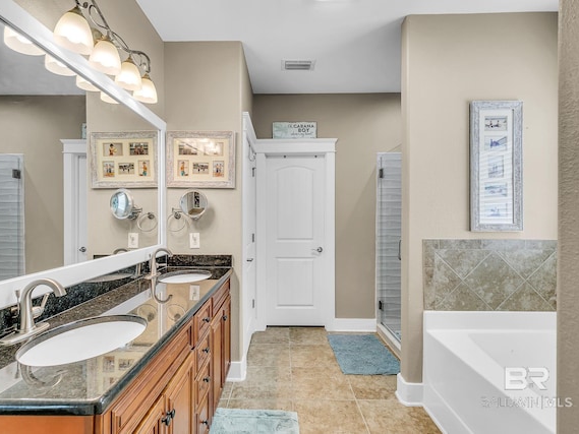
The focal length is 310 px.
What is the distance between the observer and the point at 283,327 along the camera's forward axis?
351cm

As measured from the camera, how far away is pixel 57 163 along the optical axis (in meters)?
1.33

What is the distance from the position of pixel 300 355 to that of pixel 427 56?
266 cm

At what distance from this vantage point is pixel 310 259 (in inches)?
139

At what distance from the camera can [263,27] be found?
2.31m

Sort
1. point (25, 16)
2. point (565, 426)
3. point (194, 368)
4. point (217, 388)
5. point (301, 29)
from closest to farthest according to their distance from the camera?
point (565, 426) → point (25, 16) → point (194, 368) → point (217, 388) → point (301, 29)

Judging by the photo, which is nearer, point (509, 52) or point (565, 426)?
point (565, 426)

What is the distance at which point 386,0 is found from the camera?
2.04m

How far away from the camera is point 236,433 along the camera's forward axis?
1.84 metres

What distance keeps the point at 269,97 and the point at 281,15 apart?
136 cm

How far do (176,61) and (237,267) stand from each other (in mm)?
1732

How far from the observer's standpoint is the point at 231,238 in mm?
2423

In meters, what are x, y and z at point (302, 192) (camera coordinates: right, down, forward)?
(0.15, -0.28, 3.53)

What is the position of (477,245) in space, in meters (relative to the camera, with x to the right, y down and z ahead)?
(1.30, 0.20, 2.16)

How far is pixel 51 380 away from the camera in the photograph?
76 centimetres

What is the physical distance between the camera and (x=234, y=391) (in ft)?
7.47

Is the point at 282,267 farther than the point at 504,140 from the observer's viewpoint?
Yes

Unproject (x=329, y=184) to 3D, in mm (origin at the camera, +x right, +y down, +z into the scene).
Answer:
(445, -368, 3474)

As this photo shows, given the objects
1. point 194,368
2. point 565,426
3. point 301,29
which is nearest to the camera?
point 565,426

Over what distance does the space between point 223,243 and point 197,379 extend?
42.6 inches

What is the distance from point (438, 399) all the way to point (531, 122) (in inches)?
78.0

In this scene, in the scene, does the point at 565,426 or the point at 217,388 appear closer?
the point at 565,426

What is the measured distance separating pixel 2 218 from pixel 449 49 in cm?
269
